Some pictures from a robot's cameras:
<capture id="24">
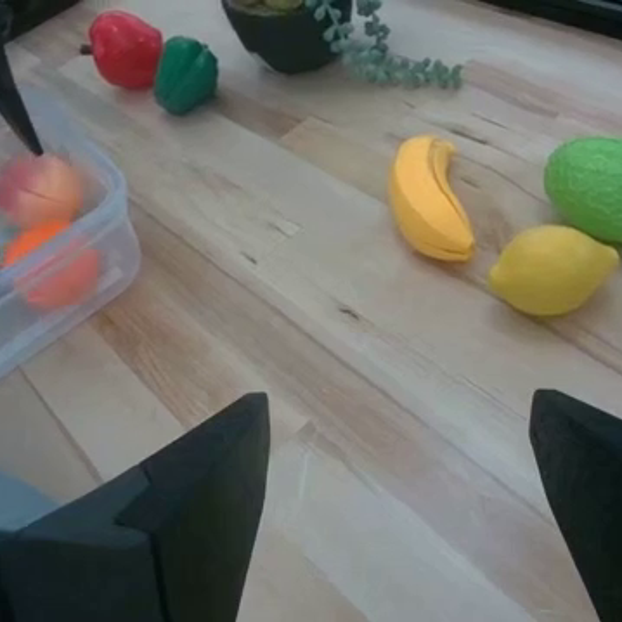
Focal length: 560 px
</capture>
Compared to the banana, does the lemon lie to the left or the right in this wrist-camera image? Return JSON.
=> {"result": "right"}
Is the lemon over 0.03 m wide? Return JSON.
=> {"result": true}
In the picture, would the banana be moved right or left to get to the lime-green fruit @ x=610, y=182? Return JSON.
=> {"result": "right"}
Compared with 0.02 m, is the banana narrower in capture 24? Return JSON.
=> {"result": false}
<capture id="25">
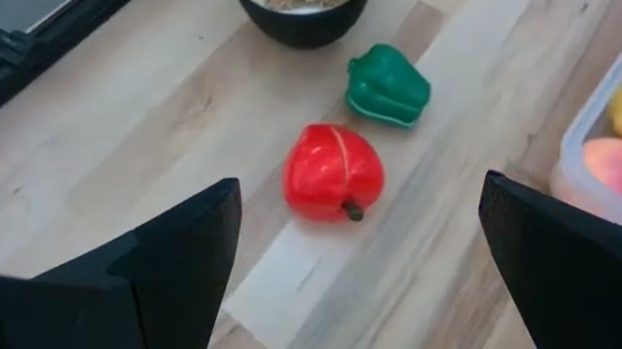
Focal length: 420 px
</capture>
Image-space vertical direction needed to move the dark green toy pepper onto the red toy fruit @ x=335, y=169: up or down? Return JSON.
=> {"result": "down"}
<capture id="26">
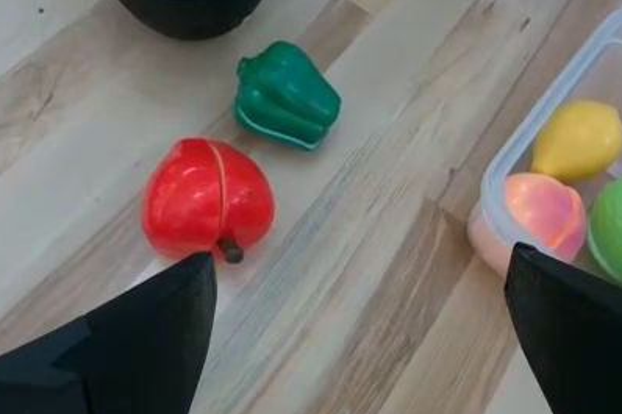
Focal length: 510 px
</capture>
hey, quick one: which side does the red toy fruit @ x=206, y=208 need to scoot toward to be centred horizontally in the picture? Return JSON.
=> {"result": "right"}
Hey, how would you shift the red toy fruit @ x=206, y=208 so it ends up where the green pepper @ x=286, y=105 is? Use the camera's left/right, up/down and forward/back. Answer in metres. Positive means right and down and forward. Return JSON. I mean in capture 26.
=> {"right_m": 0.032, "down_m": -0.050, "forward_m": 0.041}
